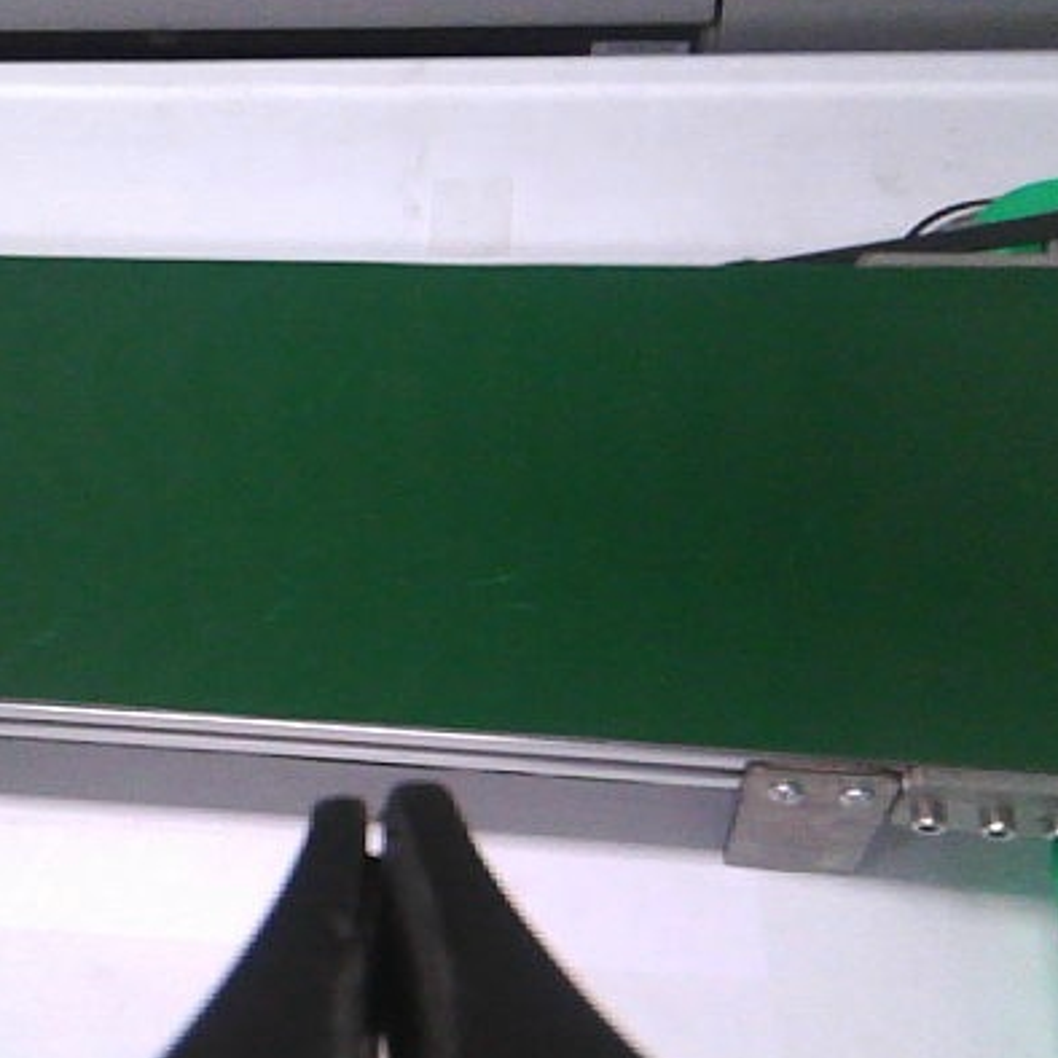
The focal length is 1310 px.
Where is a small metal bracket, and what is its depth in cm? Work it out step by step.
Position in the image: (806, 817)
Edges: (738, 816), (888, 820)
Span in pixels = sqrt((888 - 738)^2 + (820 - 816)^2) = 150 px
Real span: about 3.4 cm
Depth = focal length * real span / span in pixels = 1310 * 3.4 / 150 = 29.7 cm
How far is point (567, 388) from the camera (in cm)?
35.7
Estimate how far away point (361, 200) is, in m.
0.495
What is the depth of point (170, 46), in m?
0.541
